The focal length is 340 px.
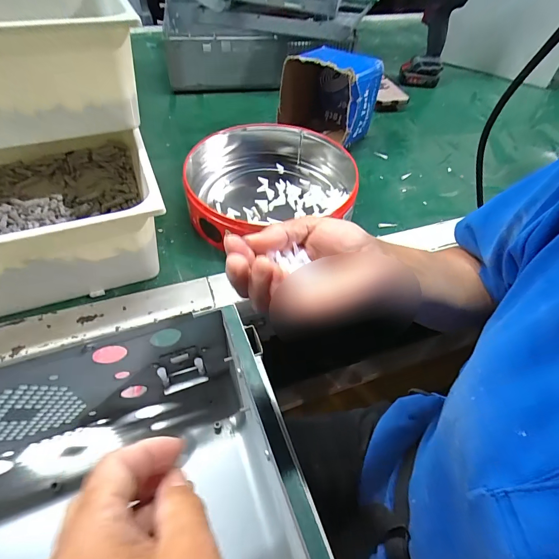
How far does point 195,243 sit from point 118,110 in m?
0.178

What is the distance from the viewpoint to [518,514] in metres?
0.165

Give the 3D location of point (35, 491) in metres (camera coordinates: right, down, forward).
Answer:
(-0.183, 0.159, 0.256)

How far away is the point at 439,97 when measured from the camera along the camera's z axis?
79.6 cm

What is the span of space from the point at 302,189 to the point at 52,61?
1.114 ft

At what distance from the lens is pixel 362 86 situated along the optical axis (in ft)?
1.785

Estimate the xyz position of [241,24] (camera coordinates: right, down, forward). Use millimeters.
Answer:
(-76, -508, 681)

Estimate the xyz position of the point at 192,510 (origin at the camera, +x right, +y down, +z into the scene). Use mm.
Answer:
(-37, 99, 147)

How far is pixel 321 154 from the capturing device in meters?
0.584

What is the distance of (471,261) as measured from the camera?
0.322m

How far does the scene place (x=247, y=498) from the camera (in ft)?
0.873

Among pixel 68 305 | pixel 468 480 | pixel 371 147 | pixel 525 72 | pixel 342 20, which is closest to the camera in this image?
pixel 468 480

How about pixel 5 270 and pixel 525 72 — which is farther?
pixel 5 270

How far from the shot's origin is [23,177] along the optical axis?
1.680 feet

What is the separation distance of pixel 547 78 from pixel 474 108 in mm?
228

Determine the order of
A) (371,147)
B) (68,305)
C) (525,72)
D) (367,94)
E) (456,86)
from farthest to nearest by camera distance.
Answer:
(456,86), (371,147), (367,94), (68,305), (525,72)

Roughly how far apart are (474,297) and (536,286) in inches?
3.60

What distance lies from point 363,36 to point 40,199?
870 millimetres

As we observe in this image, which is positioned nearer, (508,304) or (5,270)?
(508,304)

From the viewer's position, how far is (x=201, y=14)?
0.667 meters

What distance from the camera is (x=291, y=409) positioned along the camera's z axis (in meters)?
0.934

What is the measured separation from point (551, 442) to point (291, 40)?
30.31 inches

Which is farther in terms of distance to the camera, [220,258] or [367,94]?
[367,94]
